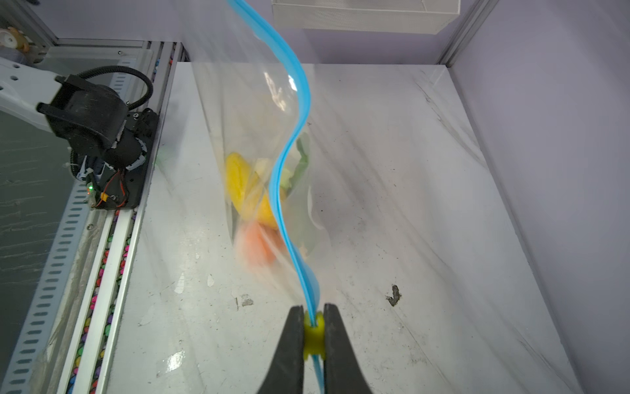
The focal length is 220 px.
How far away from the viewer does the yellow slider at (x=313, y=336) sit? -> Approximately 8.4 centimetres.
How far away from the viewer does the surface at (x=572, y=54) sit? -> Approximately 37.2 centimetres.
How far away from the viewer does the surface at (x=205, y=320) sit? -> Approximately 34.0 centimetres.
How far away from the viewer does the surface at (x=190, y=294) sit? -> Approximately 35.1 centimetres.
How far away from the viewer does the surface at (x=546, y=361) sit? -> Approximately 35.6 centimetres.
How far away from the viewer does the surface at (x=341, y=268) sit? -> Approximately 38.5 centimetres.
